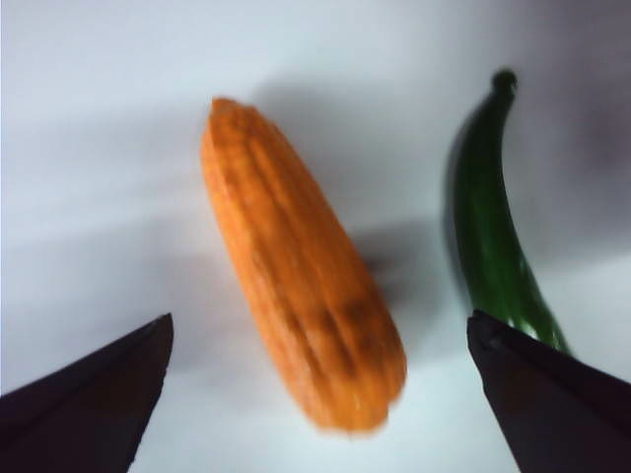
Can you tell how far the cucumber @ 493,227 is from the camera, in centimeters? ~19cm.
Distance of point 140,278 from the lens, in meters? ~0.20m.
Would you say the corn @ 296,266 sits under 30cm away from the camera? Yep.
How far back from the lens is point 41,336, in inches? ~7in.
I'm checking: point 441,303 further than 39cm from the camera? Nope.
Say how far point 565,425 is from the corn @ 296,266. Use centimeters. ~10cm.
